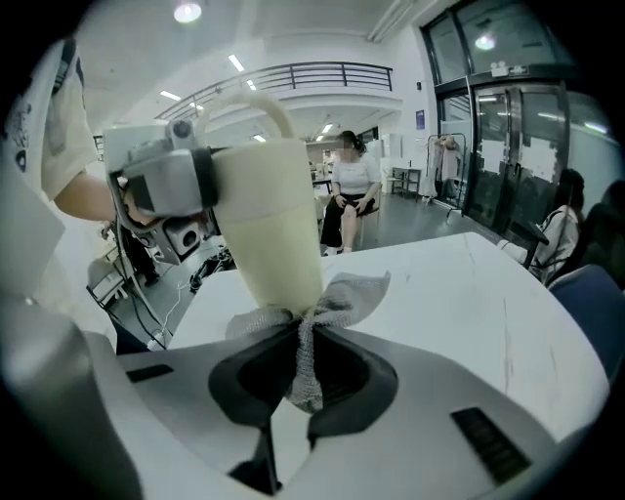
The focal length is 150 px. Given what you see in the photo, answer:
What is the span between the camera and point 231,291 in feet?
0.769

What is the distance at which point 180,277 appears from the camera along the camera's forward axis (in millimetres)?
1541

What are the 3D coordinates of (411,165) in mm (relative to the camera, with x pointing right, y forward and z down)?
(2517, 2861, -2137)

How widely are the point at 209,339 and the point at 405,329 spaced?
10.07 inches

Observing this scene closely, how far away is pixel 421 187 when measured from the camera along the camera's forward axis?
2730 mm

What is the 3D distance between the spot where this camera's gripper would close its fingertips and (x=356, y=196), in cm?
150.3

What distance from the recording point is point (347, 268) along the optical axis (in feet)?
0.837

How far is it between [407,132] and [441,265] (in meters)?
4.347

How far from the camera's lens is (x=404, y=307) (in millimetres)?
174

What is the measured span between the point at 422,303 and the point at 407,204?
346.4 cm

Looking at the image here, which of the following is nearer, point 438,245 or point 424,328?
point 424,328

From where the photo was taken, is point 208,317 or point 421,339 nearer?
point 421,339

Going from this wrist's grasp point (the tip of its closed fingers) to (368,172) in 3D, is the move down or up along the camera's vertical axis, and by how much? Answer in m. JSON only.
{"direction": "up", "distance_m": 0.815}

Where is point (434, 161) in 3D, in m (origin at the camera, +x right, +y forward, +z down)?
(2.535, 2.155, -1.845)

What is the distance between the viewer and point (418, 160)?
8.507 ft

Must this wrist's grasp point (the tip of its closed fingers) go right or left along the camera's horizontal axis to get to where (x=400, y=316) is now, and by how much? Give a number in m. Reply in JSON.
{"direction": "right", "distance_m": 0.126}

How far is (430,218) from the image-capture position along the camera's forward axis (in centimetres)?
214.2

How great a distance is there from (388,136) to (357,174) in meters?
3.290

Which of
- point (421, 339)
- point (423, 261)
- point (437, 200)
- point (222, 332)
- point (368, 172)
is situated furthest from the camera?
point (437, 200)

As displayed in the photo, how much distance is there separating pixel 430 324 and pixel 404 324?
0.113 ft

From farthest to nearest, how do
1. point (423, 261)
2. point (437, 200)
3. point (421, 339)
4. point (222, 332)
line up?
point (437, 200) → point (423, 261) → point (222, 332) → point (421, 339)

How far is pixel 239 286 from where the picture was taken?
24.2cm

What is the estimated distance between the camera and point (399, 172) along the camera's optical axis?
317.5 cm

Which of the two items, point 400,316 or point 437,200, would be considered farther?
point 437,200

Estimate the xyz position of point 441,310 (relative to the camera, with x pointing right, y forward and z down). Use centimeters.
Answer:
(18.1, 15.2, 7.8)

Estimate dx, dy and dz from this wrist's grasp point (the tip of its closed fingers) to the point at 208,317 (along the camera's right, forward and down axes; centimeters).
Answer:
(-14.7, 8.4, 4.8)

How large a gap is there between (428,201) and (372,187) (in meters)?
2.532
